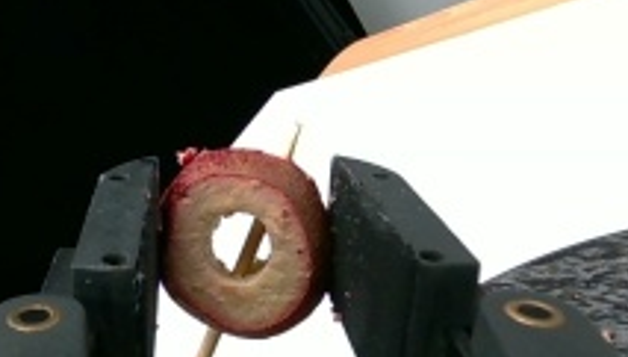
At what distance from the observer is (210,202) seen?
0.302 feet

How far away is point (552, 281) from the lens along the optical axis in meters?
0.21

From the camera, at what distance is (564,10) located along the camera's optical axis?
0.39 meters

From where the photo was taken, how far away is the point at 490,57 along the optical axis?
40.0 cm

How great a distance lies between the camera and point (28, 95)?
1177mm

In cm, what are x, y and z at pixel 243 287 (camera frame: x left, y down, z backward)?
(1.1, 1.6, -9.4)

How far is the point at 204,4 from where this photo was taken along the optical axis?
147.8cm

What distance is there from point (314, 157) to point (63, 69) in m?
0.96

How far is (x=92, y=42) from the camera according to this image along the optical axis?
1.28 meters

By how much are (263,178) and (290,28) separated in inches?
57.33

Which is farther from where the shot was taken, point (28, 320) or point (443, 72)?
point (443, 72)

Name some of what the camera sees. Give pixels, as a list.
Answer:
- thin wooden skewer (210,349)
- ring-shaped fruit slice (246,243)

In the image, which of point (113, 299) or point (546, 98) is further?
point (546, 98)

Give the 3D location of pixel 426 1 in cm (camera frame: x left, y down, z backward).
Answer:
(-27.5, -45.0, -170.7)

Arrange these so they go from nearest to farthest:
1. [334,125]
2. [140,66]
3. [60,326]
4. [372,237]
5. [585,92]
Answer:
[60,326] → [372,237] → [585,92] → [334,125] → [140,66]

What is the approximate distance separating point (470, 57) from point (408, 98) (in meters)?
0.04

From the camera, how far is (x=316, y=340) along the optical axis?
11.35 inches

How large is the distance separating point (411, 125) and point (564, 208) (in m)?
0.14
